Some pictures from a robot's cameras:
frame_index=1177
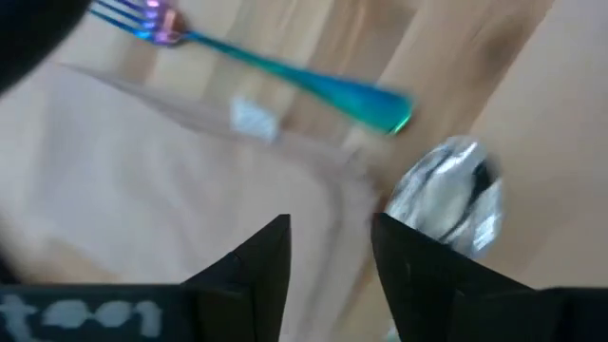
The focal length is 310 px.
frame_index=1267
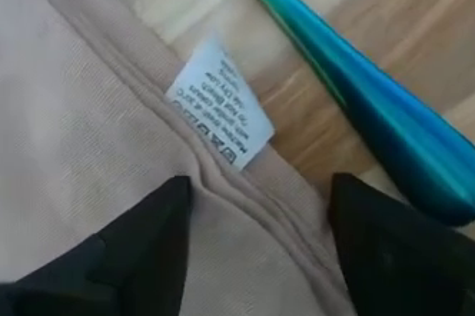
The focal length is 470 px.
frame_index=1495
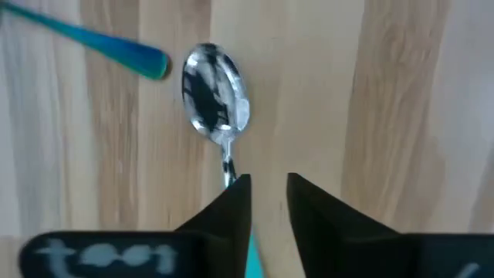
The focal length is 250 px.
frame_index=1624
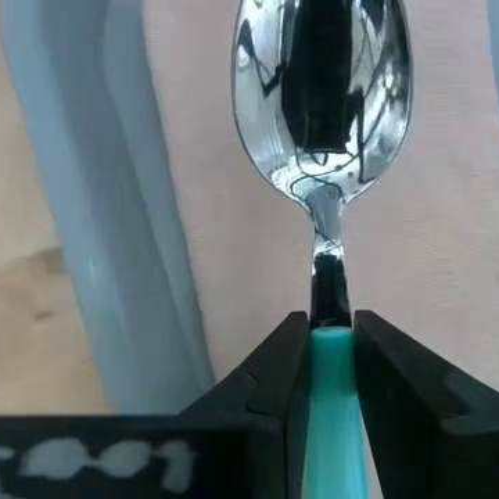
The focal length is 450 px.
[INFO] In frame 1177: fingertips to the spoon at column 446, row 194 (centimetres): 4.8
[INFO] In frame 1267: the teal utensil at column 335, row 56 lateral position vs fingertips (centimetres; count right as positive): 1.4
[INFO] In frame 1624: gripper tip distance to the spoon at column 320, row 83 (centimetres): 5.7
